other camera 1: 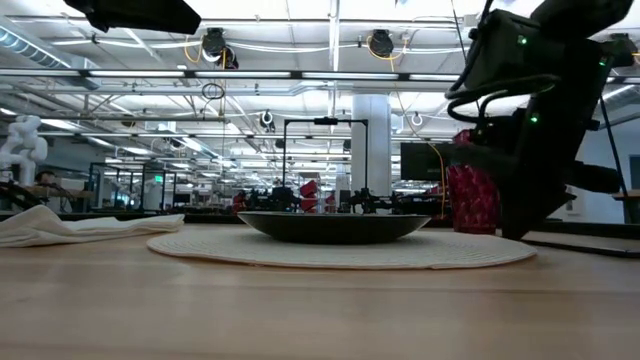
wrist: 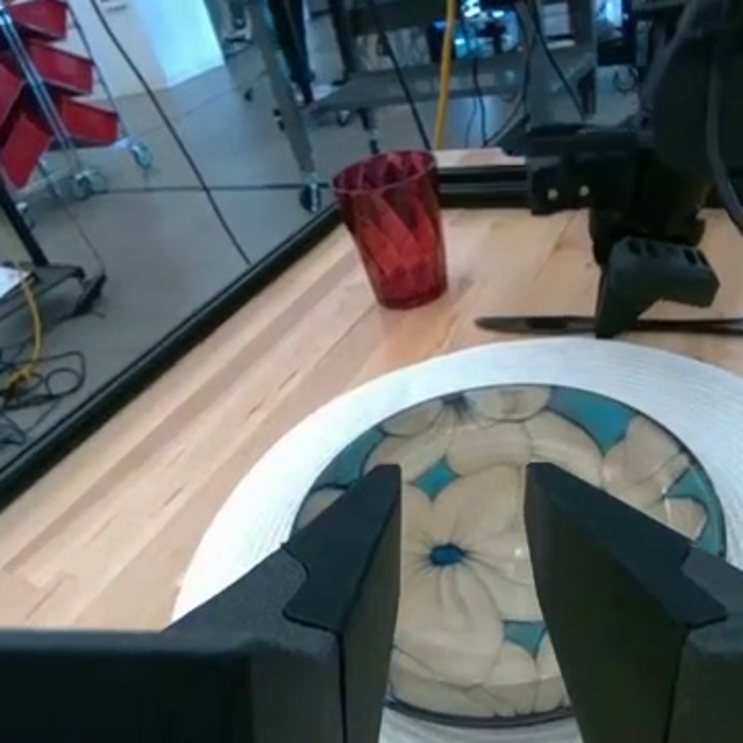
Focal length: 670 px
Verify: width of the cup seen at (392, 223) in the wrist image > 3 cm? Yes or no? Yes.
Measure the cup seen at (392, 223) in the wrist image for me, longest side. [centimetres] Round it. About 14 cm.
